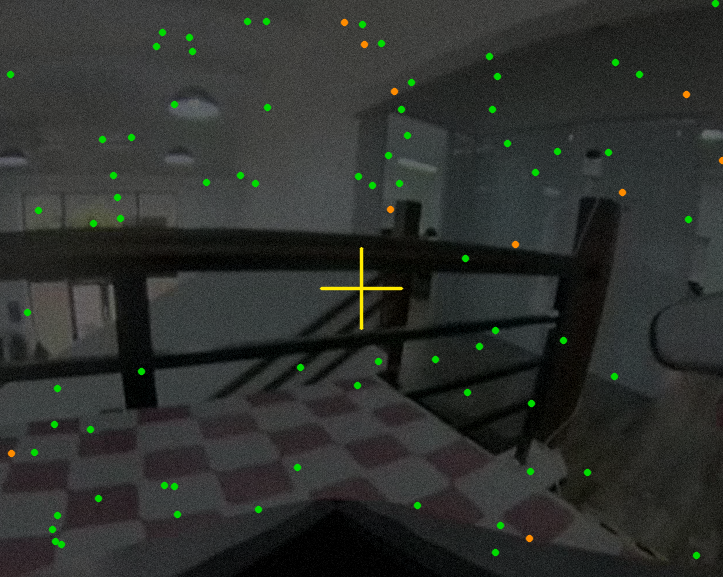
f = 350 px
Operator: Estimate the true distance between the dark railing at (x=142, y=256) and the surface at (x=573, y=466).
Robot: Approximately 2.04 m
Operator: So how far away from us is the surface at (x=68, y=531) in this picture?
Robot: Approximately 0.23 m
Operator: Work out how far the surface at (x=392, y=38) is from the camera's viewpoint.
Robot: Approximately 2.40 m
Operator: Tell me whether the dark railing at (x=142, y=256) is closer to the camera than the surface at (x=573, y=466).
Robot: Yes
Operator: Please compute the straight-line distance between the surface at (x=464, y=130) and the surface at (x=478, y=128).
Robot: Approximately 0.19 m
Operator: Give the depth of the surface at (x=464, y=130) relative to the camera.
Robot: Approximately 3.98 m
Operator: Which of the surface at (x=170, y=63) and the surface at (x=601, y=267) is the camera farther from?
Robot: The surface at (x=170, y=63)
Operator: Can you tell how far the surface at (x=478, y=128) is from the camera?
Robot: Approximately 3.84 m
